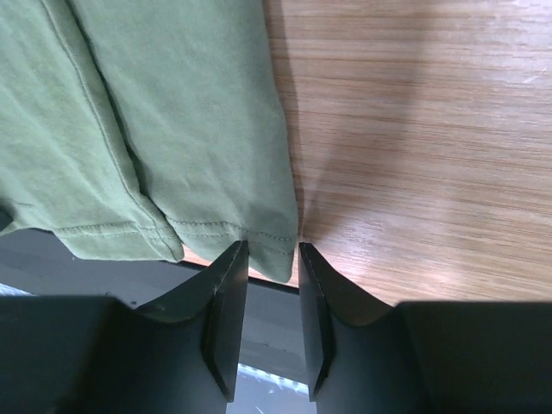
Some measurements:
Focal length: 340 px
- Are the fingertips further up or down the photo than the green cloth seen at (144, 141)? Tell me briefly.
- In the photo, the fingertips appear further down.
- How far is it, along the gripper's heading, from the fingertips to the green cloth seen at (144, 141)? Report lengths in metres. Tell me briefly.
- Something like 0.024 m.
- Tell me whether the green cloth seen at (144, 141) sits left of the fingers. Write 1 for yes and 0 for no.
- 1
